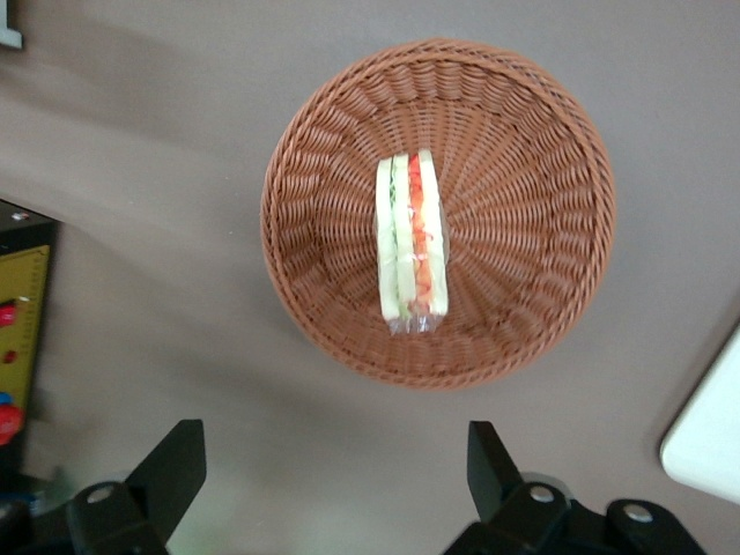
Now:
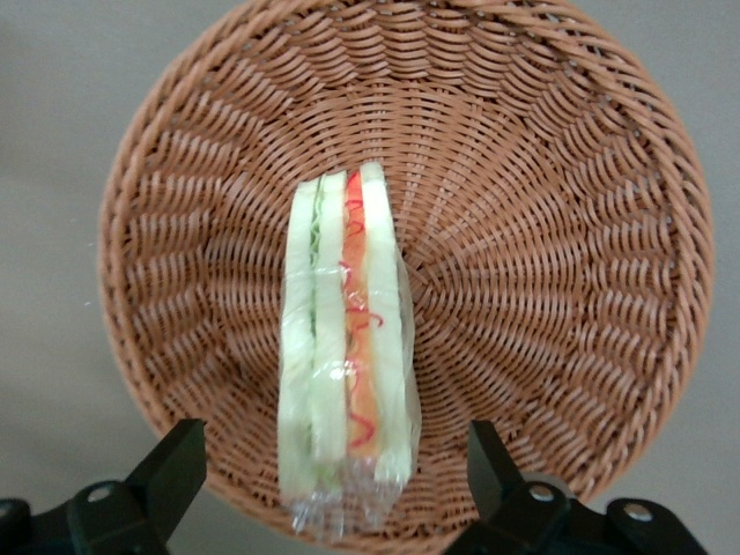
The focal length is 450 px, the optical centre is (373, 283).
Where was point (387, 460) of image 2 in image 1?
[436, 302]
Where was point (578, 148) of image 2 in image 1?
[546, 146]
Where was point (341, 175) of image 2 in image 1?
[406, 156]
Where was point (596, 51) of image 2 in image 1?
[555, 95]
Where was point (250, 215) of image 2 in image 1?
[345, 178]
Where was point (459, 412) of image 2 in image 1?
[467, 308]
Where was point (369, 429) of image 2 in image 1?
[427, 288]
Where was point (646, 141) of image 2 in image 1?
[581, 146]
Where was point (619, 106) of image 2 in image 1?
[567, 126]
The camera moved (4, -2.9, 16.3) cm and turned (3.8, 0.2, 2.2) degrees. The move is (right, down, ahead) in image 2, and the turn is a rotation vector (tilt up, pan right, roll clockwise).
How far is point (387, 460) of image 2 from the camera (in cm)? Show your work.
In image 1: (436, 302)
Lens distortion: small
With the camera's turn undone = (436, 302) rotated by (-3.8, -0.2, -2.2) degrees = (436, 330)
Shift in y = 330 - 460 = -130 px
Pixels from centre = 330 - 283 = 47 px
Depth = (focal length * move down - pixels from centre * move ahead) / shift = (450 * (-2.9) - 47 * 16.3) / (-130) = (-1305 - 766.1) / (-130) = -2071.1 / (-130) = 15.9 cm
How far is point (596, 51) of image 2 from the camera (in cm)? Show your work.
In image 1: (555, 95)
Lens distortion: small
With the camera's turn undone = (555, 95) rotated by (-3.8, -0.2, -2.2) degrees = (542, 123)
Shift in y = 123 - 51 = 72 px
Pixels from centre = 123 - 283 = -160 px
Depth = (focal length * move down - pixels from centre * move ahead) / shift = (450 * (-2.9) - (-160) * 16.3) / 72 = (-1305 - (-2608)) / 72 = 1303 / 72 = 18.1 cm
